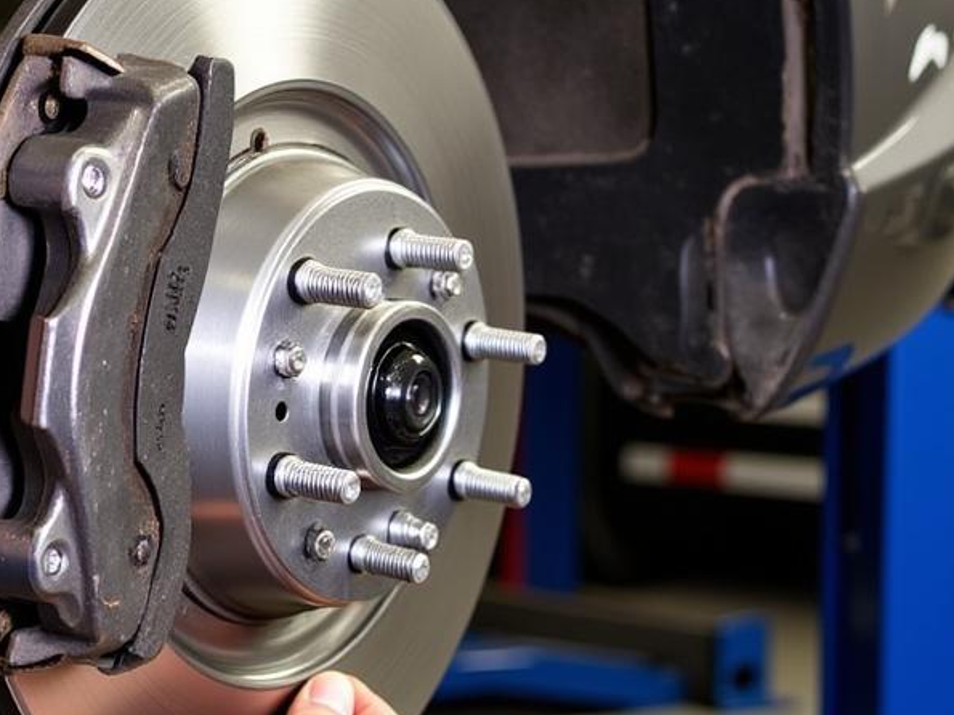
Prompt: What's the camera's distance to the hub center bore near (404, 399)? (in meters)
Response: Maybe 1.043 meters.

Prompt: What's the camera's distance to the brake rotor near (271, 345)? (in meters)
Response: Maybe 1.025 meters.

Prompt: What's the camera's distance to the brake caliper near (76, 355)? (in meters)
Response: Maybe 0.923 meters.

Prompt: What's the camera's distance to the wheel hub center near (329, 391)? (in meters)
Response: Maybe 1.028 meters.

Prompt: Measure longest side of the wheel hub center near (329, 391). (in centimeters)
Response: It's 14.8 centimeters long.

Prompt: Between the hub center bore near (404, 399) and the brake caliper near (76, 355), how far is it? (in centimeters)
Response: 15.9 centimeters

